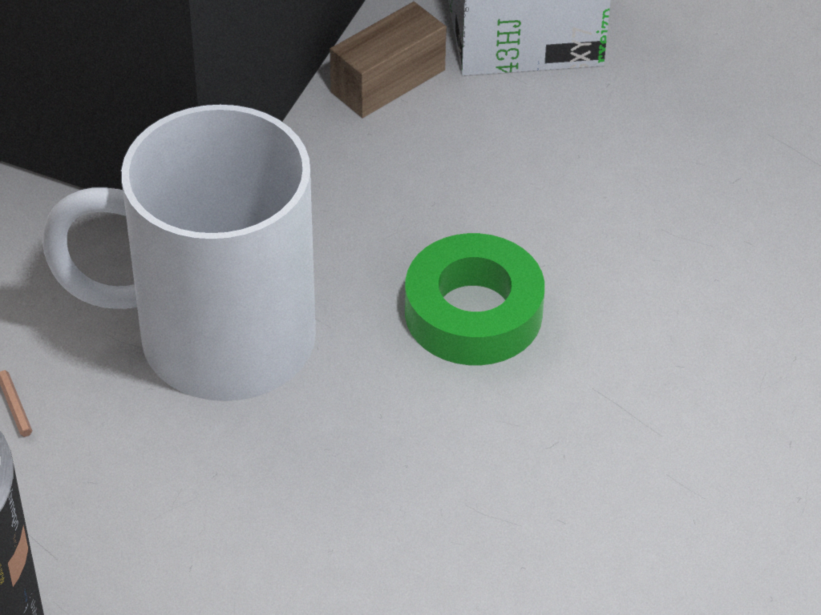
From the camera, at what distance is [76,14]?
0.960 metres

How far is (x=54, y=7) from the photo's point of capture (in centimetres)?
96.3

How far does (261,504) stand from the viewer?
3.052 feet

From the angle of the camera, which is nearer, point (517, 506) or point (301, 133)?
point (517, 506)

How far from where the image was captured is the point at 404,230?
103.3cm

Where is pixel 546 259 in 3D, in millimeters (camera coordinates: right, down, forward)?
(61, -22, 1021)

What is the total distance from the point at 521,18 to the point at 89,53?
0.218 m

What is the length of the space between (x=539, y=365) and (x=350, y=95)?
0.180m

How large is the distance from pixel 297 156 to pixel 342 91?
6.29 inches

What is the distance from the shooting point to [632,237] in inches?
40.59

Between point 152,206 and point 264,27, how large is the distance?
109mm

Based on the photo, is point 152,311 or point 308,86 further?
point 308,86

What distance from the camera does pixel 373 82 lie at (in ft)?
3.506

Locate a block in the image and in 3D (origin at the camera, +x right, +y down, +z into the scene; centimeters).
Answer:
(387,59), at (-1.1, -11.7, 106.5)

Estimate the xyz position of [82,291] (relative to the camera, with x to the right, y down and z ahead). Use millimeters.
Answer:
(-140, -7, 963)

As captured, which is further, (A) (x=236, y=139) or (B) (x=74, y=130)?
(B) (x=74, y=130)

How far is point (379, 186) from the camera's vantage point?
1.051 meters

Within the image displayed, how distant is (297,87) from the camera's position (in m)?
1.080
